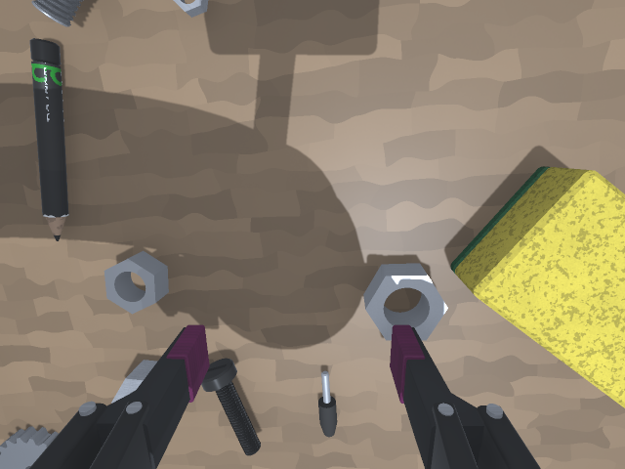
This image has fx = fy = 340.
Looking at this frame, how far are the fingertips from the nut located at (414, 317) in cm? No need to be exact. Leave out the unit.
6
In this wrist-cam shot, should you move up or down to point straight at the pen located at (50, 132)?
up
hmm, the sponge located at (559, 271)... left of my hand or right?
right
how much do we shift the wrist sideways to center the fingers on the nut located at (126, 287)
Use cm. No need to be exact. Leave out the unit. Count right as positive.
-9
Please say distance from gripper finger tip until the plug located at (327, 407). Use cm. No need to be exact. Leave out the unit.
5
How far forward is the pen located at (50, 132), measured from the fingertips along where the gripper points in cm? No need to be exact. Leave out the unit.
3
